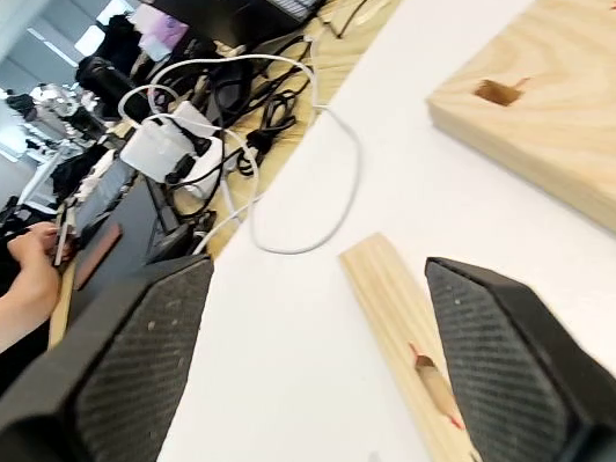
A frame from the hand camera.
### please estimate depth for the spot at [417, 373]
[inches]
6.7 inches

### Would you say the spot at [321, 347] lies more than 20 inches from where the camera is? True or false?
false

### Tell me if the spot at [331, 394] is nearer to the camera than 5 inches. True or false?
false

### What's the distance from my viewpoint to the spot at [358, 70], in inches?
16.5 inches

